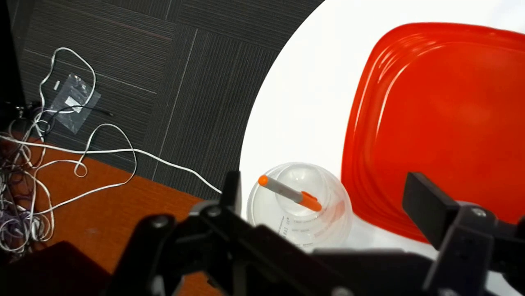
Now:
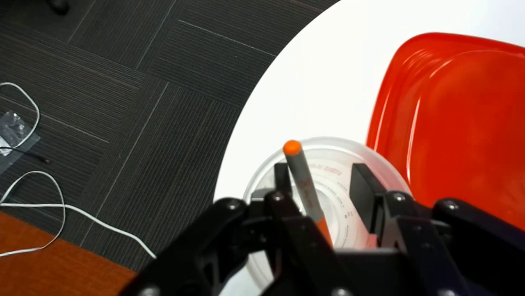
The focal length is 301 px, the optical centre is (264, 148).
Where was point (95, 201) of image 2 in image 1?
[156, 144]
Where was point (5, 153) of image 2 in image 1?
[78, 111]
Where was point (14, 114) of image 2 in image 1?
[75, 76]
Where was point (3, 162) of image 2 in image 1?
[78, 118]
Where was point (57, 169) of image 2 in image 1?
[121, 121]
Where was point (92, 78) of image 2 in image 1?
[129, 34]
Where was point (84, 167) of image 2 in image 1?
[141, 117]
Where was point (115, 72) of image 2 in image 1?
[148, 25]
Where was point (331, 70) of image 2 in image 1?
[321, 65]
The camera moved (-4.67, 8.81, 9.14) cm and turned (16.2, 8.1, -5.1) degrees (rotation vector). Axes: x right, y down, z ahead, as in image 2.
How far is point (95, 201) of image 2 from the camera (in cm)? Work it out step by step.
In image 1: (156, 144)
Lens distortion: small
Corrected for the turn = (156, 144) rotated by (-16.2, -8.1, 5.1) degrees = (97, 221)
Shift in y = 221 - 201 = 20 px
Pixels from centre = 221 - 148 = 73 px
Depth = (focal length * move down - pixels from centre * move ahead) / shift = (301 * 8.81 - 73 * 9.14) / 20 = (2651.81 - 667.22) / 20 = 1984.59 / 20 = 99.2 cm
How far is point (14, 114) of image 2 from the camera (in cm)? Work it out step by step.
In image 1: (75, 76)
Lens distortion: small
Corrected for the turn = (75, 76) rotated by (-16.2, -8.1, 5.1) degrees = (22, 140)
Shift in y = 140 - 114 = 26 px
Pixels from centre = 140 - 148 = -8 px
Depth = (focal length * move down - pixels from centre * move ahead) / shift = (301 * 8.81 - (-8) * 9.14) / 26 = (2651.81 - (-73.12)) / 26 = 2724.93 / 26 = 104.8 cm
